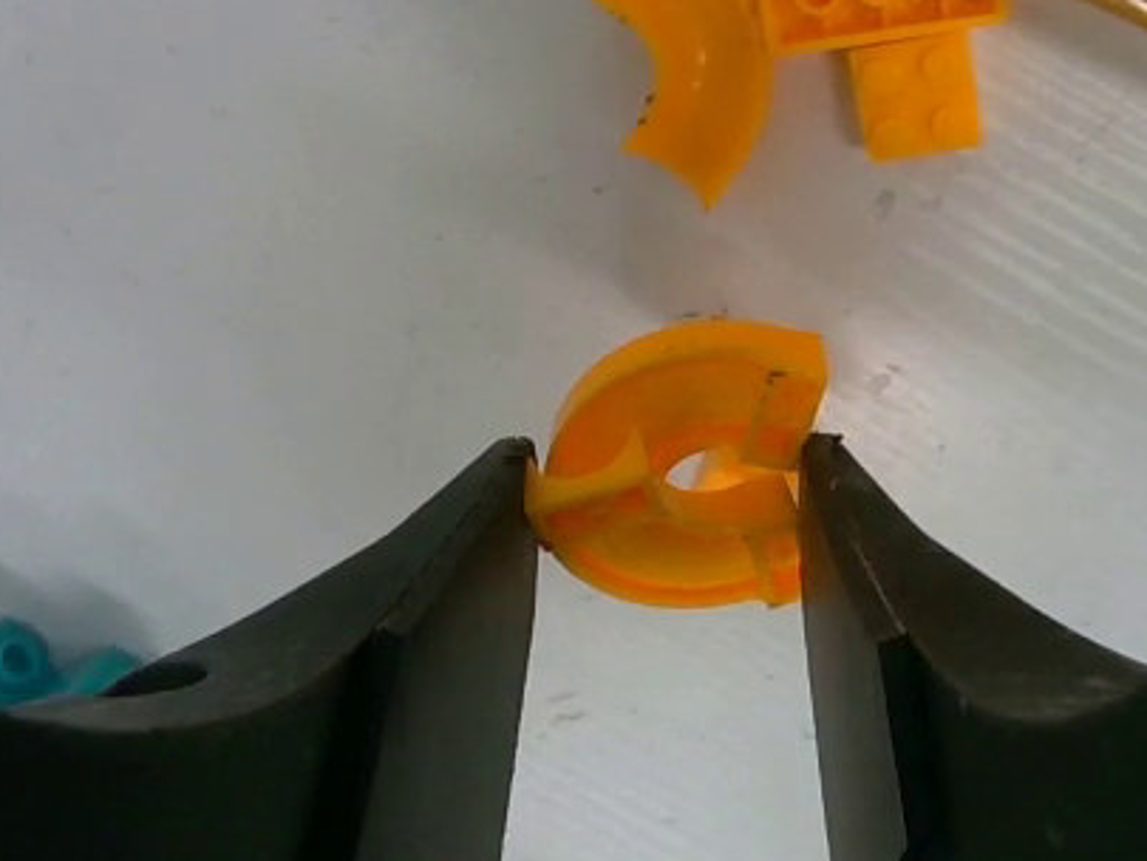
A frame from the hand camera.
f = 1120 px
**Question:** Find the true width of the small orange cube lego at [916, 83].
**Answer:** It measures about 1.6 centimeters.

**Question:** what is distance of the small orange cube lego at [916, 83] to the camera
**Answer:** Estimated at 15.1 centimeters.

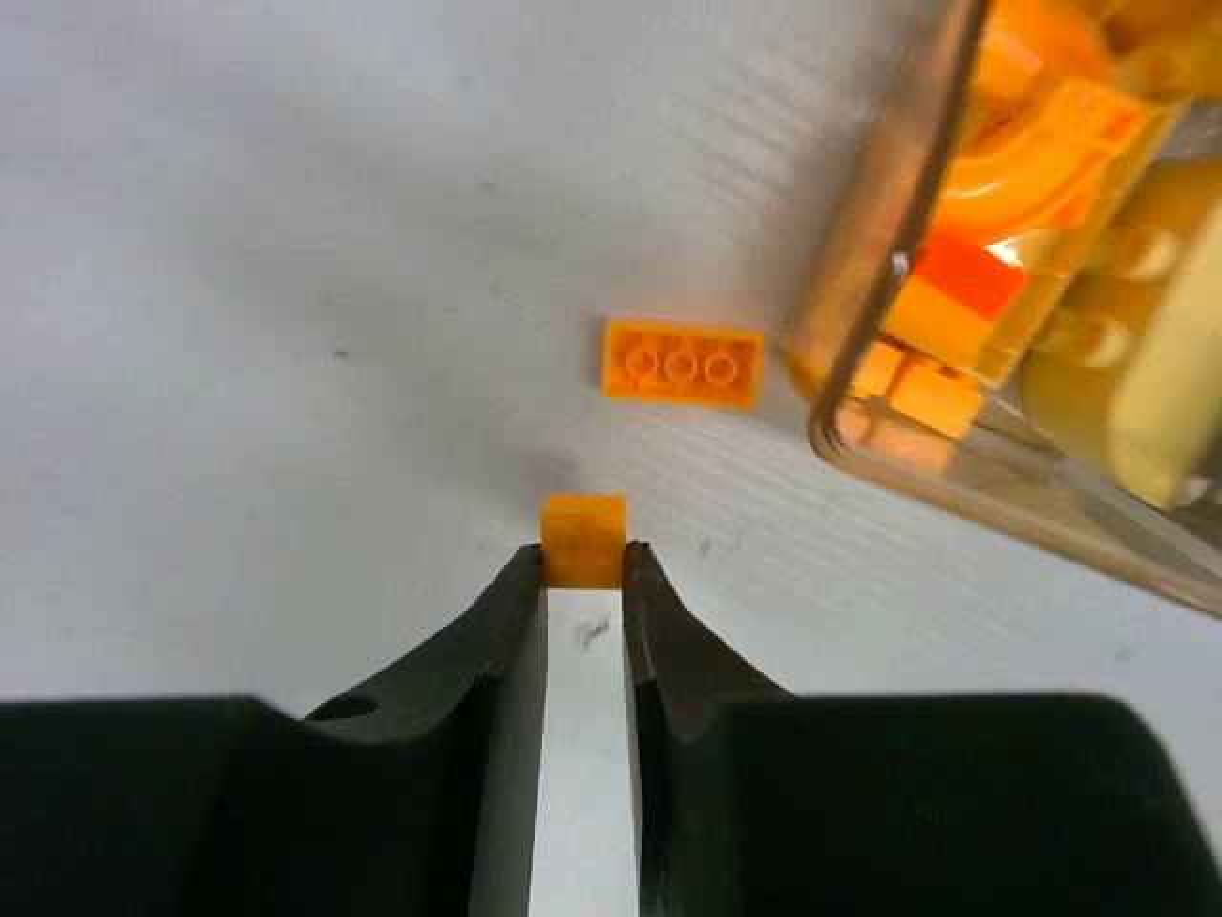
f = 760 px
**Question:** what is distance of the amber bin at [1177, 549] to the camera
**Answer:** Estimated at 12.4 centimeters.

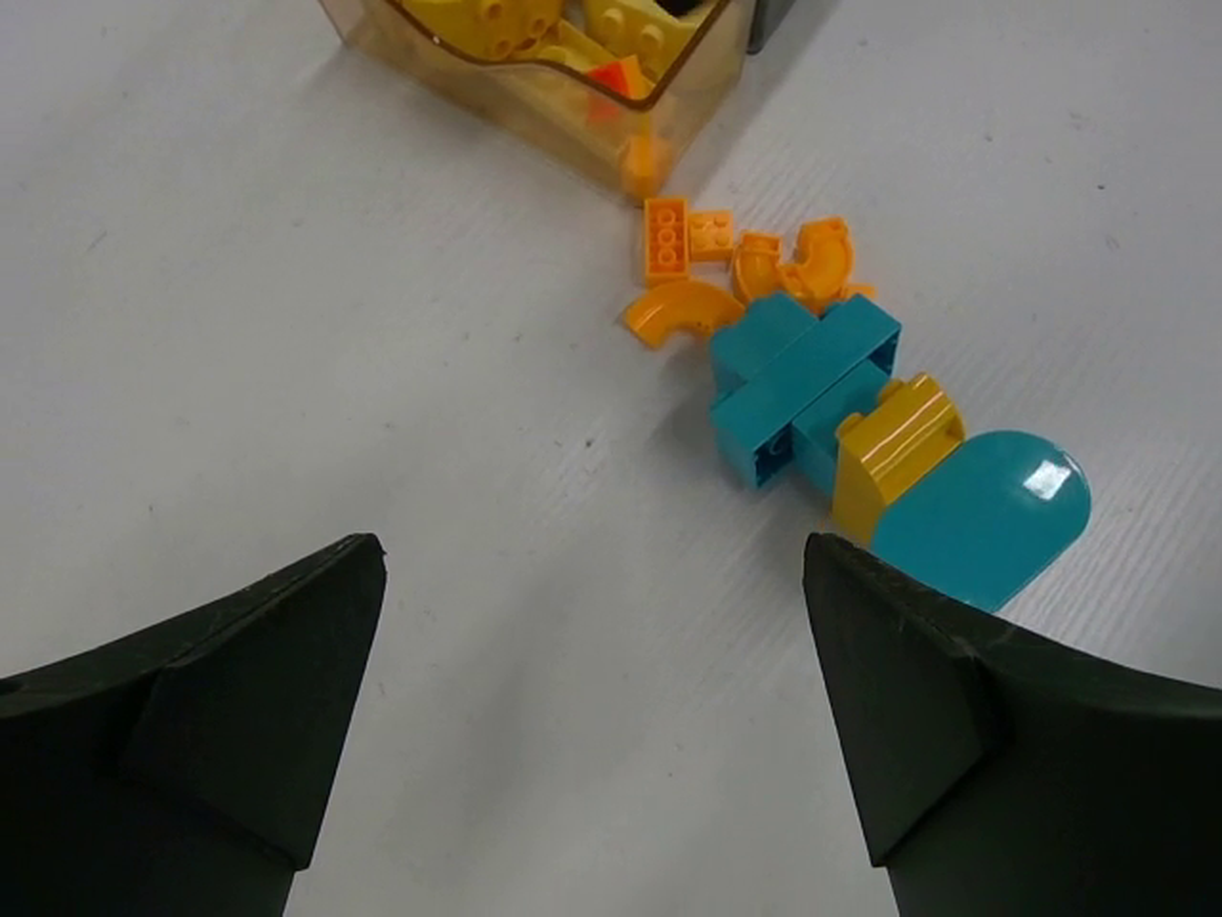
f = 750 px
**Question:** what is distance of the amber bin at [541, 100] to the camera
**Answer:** Estimated at 25.6 centimeters.

